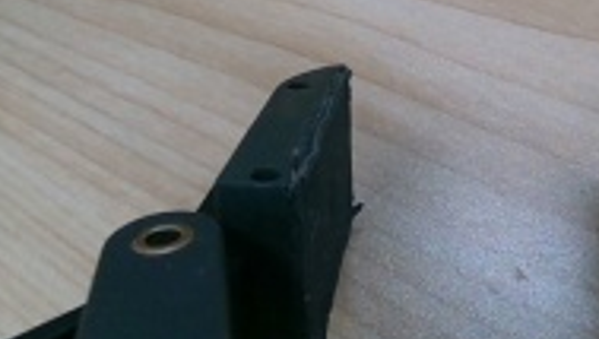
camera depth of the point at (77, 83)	13.4 centimetres.
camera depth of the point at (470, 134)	11.5 centimetres.
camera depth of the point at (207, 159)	12.1 centimetres.
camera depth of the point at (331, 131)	8.6 centimetres.
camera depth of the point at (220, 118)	12.5 centimetres.
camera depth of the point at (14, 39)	14.2 centimetres.
